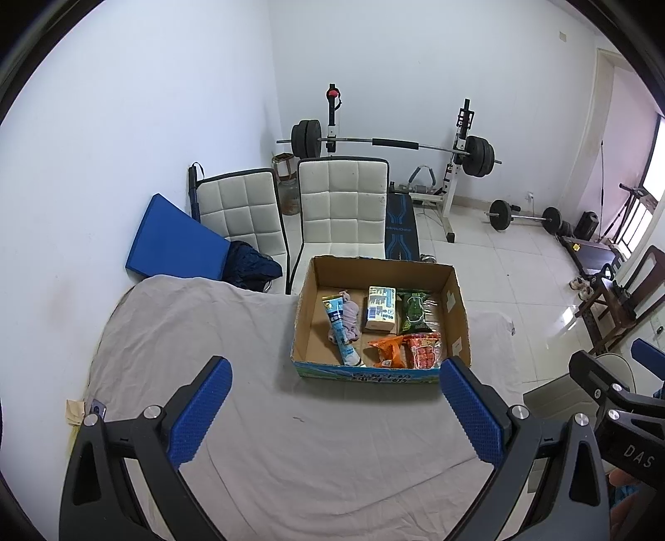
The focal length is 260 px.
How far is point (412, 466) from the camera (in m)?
0.356
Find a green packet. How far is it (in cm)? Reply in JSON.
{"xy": [414, 312], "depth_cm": 52.3}
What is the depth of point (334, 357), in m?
0.511
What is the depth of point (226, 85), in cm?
95.4
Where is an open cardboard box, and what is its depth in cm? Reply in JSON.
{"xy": [305, 316], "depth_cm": 51.4}
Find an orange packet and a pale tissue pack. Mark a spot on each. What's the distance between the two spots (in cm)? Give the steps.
Orange packet: at (387, 348), depth ≈ 47.6 cm
Pale tissue pack: at (378, 307), depth ≈ 53.7 cm
Difference in the image plane ≈ 7.6 cm
Depth difference = 53.7 − 47.6 = 6.1 cm
Distance = √(difference in the image plane² + depth difference²) = √(7.6² + 6.1²) = 9.7 cm
